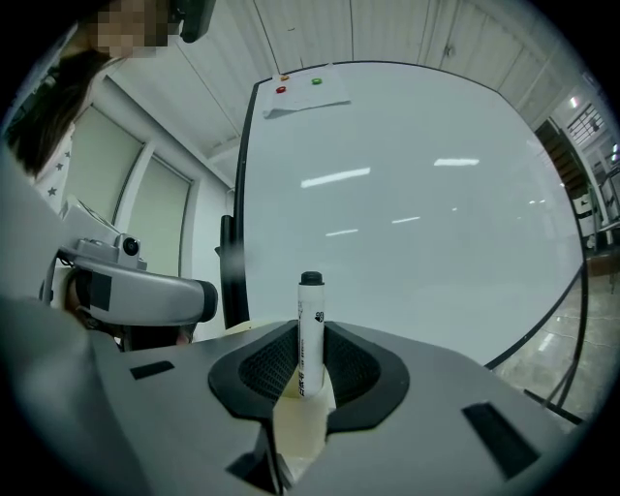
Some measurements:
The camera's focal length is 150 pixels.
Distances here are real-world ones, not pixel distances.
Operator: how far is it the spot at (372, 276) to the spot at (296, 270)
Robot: ~3.7 inches.
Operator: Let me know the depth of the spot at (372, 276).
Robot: ~6.5 inches.
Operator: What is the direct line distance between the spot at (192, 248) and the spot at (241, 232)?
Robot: ~67.7 inches.
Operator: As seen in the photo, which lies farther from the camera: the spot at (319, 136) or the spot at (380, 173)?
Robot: The spot at (319, 136).
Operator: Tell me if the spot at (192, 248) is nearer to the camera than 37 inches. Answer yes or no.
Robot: No.
